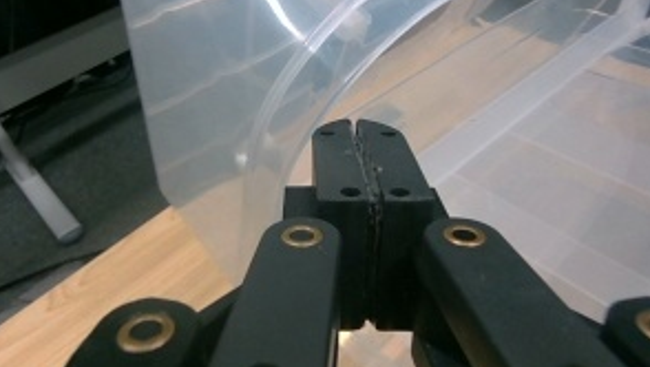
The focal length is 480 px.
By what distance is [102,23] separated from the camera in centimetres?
154.0

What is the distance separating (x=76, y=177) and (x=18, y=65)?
379 millimetres

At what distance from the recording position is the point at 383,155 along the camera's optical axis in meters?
0.10

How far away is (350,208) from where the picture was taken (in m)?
0.09

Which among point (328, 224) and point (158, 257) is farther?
point (158, 257)

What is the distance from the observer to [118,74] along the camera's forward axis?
6.649 feet

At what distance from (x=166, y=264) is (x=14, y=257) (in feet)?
3.84

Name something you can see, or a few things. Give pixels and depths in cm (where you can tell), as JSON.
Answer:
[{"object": "desk leg", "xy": [5, 144], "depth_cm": 142.1}, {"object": "lid", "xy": [292, 69]}]

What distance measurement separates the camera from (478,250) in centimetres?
7.4

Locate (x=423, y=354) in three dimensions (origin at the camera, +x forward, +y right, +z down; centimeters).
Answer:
(8.3, 1.7, 2.9)

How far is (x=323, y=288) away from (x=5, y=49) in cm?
189.2

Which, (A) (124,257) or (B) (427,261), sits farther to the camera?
(A) (124,257)

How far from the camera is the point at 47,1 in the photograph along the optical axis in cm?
164.5

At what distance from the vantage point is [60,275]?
4.113 feet

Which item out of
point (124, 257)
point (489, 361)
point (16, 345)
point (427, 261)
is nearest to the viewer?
point (489, 361)

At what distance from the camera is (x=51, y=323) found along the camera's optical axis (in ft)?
1.21

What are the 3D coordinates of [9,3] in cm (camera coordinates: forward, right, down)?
(153.1, -103.5, -59.2)
